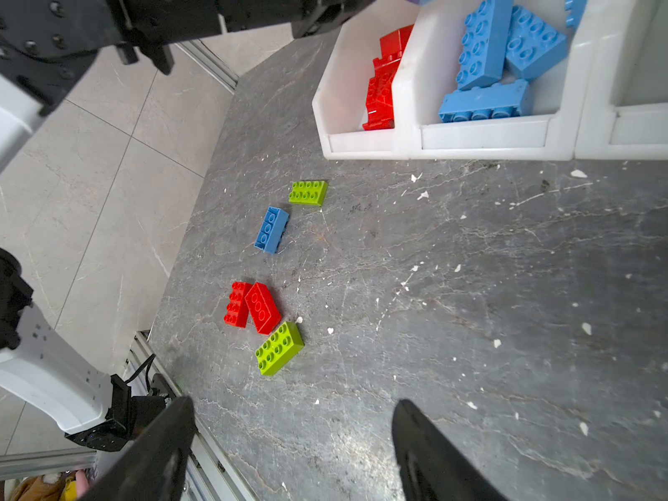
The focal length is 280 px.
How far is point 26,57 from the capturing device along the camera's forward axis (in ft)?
0.416

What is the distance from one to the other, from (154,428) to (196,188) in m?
0.820

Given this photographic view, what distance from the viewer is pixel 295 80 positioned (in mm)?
545

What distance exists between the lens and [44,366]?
25.7cm

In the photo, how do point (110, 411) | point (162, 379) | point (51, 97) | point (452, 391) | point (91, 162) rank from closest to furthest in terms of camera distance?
point (51, 97) → point (452, 391) → point (110, 411) → point (162, 379) → point (91, 162)

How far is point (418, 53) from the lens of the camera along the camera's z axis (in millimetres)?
259

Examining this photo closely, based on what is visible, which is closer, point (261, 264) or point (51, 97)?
point (51, 97)

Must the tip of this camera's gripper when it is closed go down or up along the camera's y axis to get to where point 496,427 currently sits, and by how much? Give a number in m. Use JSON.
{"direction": "down", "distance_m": 0.066}

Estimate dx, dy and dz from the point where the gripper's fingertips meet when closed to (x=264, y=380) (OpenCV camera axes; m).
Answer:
(-0.078, 0.110, 0.265)

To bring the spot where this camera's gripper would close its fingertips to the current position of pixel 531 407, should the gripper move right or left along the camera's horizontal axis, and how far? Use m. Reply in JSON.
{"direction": "right", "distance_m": 0.145}

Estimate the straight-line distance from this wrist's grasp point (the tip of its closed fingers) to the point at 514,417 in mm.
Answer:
190

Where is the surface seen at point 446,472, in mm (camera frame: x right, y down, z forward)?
(24, 46, 66)

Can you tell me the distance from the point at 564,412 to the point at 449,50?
287mm

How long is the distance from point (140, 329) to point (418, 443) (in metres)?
0.846

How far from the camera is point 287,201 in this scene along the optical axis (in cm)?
44.7

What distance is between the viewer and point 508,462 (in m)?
0.207

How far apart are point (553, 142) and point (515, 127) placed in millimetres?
26

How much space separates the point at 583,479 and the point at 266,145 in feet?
1.813

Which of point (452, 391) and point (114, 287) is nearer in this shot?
point (452, 391)

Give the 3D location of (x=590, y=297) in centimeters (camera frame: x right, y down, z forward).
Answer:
(16.6, 2.9, 21.1)

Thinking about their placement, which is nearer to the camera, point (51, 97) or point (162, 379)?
point (51, 97)

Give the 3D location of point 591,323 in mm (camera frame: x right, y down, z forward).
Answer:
(163, 44, 207)

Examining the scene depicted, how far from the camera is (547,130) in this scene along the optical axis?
0.216 meters

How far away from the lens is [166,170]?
70.8 cm

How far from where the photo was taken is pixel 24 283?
0.816 ft

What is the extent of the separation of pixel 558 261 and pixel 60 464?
0.978 m

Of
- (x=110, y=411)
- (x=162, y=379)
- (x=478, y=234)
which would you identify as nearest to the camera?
(x=478, y=234)
